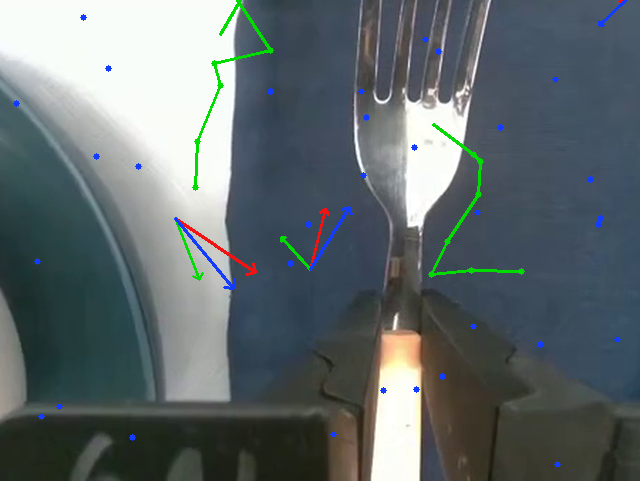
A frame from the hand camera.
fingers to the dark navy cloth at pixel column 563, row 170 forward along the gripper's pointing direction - 0.024 m
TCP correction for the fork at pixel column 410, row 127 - 0.003 m right; 0.040 m up
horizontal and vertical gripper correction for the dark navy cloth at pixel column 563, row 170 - 0.046 m right; 0.027 m up
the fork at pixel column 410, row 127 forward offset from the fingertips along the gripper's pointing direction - 0.013 m
